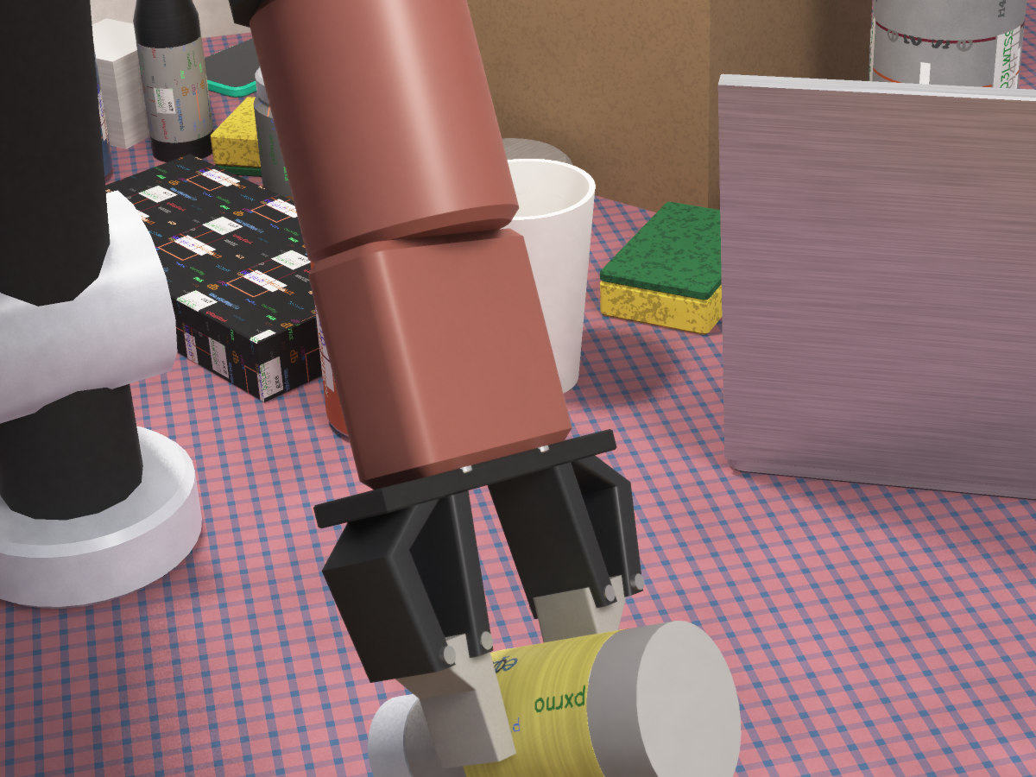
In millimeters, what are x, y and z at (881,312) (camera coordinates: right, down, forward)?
(163, -34, 865)

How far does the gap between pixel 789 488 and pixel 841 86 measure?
8.74 inches

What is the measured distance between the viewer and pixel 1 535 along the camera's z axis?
0.865 metres

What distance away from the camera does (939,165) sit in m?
0.808

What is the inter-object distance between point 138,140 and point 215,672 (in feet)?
1.976

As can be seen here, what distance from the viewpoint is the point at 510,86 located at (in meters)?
1.240

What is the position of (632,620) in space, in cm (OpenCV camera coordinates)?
(5.0, 10.2, 85.1)

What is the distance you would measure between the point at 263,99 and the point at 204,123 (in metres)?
0.140

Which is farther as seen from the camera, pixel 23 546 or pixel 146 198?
pixel 146 198

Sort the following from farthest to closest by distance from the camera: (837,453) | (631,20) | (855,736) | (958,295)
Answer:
(631,20) → (837,453) → (958,295) → (855,736)

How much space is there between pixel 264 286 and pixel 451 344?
0.585 metres

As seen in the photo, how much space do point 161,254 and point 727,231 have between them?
38.5 cm

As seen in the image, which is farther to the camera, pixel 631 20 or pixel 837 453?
pixel 631 20

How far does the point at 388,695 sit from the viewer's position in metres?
0.813

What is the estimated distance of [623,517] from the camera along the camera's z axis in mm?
538

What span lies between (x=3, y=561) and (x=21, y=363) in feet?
0.334

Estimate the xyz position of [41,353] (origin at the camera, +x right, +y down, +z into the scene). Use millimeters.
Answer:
(-202, -15, 818)

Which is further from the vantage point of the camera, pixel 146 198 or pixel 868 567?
pixel 146 198

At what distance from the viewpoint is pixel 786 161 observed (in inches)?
32.46

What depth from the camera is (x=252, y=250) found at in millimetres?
1101

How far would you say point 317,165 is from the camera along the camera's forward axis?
1.609 ft

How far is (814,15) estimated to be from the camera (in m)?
1.222

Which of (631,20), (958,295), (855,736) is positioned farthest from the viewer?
(631,20)
